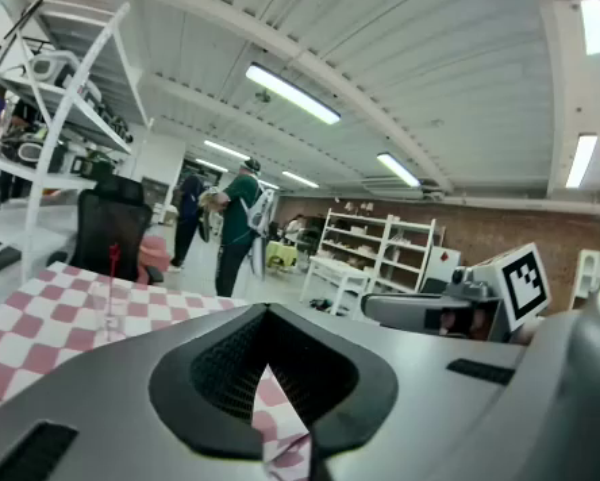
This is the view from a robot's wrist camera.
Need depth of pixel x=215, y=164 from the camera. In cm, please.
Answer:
Maybe 485.6 centimetres.
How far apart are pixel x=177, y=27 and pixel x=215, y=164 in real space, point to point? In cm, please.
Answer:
It comes to 374.5 centimetres.
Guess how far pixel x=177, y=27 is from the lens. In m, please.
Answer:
1.249 metres.
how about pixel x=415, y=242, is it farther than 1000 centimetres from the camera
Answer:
Nope
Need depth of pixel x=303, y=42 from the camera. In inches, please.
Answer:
Estimated at 57.0 inches.
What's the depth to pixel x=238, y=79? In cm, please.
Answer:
219.4 centimetres, roughly.
